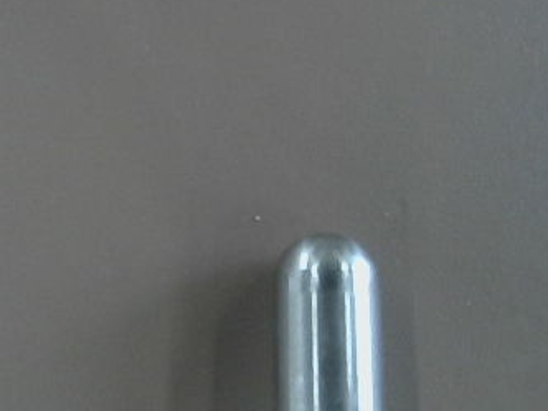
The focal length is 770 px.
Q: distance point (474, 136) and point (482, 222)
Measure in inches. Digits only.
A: 0.8
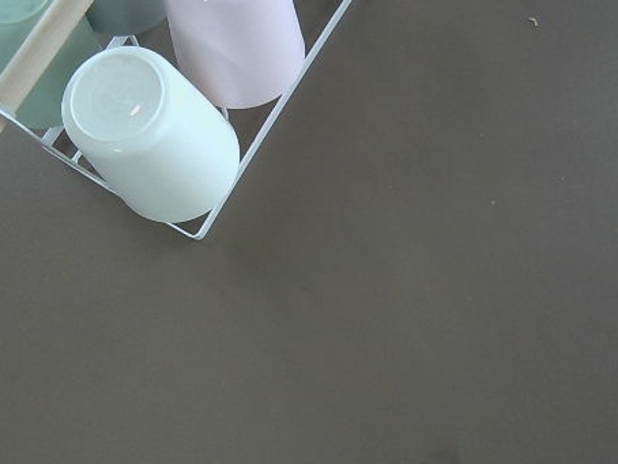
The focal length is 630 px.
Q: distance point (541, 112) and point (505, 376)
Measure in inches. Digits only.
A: 7.2
